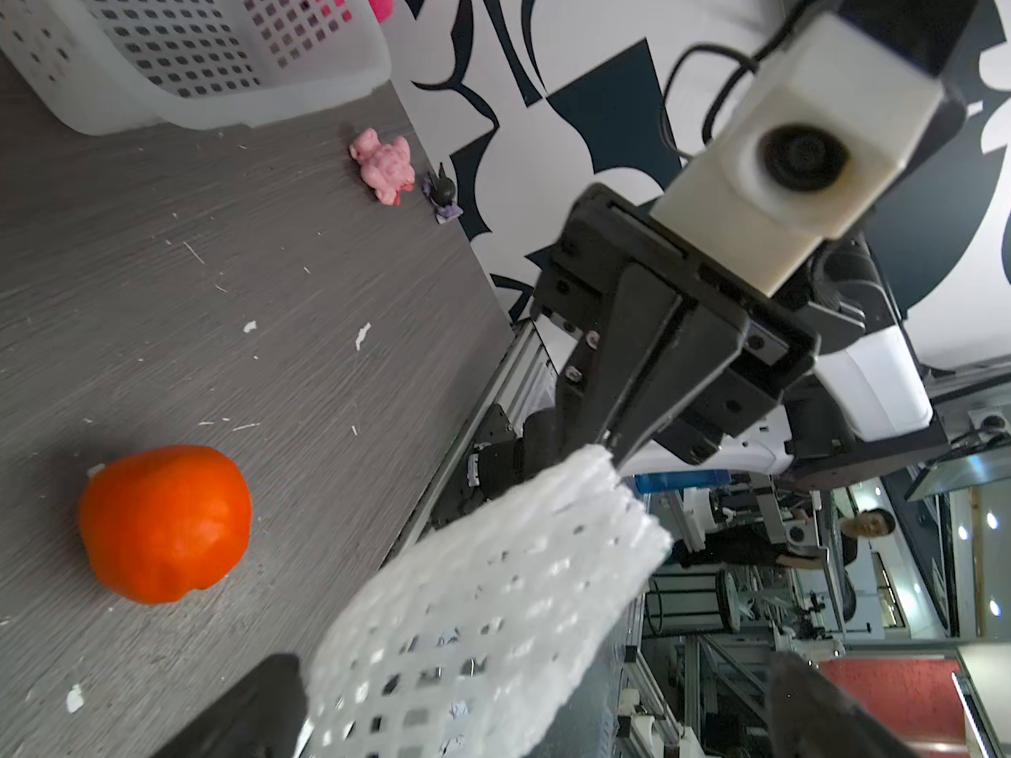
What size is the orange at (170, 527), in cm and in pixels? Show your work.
True span: about 6.8 cm
Opposite edges: (145, 452), (191, 590)
Span in pixels = sqrt((191 - 145)^2 + (590 - 452)^2) = 145 px
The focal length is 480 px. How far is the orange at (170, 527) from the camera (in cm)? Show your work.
Depth = focal length * true span / span in pixels = 480 * 6.8 / 145 = 22.5 cm
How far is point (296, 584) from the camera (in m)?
0.35
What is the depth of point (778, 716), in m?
0.09
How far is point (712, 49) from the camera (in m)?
0.53
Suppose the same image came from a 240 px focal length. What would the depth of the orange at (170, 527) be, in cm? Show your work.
Depth = focal length * true span / span in pixels = 240 * 6.8 / 145 = 11.3 cm
